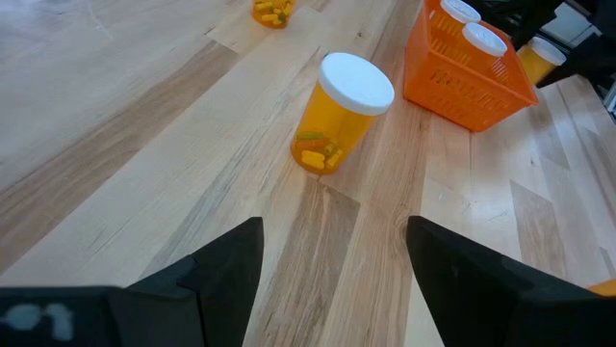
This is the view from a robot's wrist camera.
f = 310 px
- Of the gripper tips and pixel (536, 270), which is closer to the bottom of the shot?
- pixel (536, 270)
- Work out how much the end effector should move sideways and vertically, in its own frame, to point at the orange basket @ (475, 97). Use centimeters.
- 13.9 cm to the right; 2.7 cm up
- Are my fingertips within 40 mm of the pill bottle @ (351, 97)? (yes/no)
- no
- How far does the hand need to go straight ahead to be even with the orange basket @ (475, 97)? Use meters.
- approximately 0.193 m
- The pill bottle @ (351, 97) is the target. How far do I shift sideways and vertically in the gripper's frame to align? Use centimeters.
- 1.1 cm to the right; 3.9 cm up
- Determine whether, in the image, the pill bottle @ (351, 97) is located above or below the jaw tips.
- above
